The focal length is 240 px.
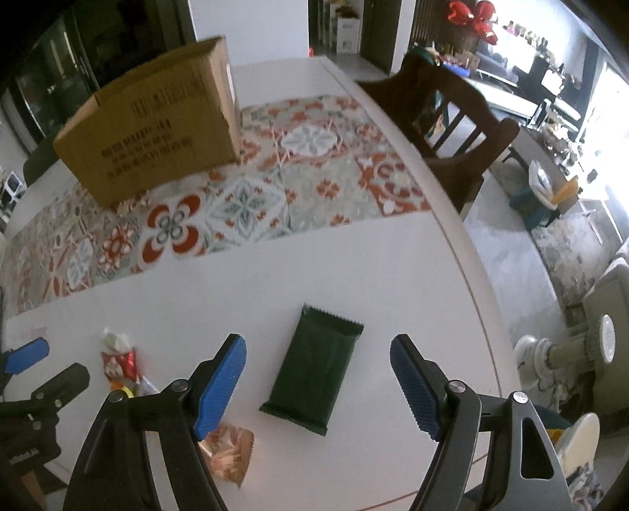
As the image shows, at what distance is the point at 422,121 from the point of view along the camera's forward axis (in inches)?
18.79

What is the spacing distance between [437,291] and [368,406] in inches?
4.58

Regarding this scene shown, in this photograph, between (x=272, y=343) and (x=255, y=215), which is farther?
(x=255, y=215)

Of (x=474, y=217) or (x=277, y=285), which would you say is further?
(x=474, y=217)

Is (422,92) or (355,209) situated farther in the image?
(422,92)

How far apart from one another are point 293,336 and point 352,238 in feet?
0.342

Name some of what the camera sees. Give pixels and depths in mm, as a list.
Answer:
- wooden chair (473, 98): 294 mm
- dark green packet (315, 370): 166 mm

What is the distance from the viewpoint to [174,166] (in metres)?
0.240

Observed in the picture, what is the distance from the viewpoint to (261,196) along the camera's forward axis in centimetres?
24.5

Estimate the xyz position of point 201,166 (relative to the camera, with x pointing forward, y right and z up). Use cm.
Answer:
(25.6, -14.4, 13.0)

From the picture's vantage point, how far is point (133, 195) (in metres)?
0.253

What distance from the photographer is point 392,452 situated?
146 millimetres

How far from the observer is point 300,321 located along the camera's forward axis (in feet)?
0.609

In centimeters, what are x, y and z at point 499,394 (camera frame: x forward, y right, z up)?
(15.8, 17.0, -11.6)

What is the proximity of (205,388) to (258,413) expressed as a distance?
114 millimetres

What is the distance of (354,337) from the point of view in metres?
0.177

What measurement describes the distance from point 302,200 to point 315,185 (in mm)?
25

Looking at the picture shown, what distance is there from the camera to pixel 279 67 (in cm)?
42.8
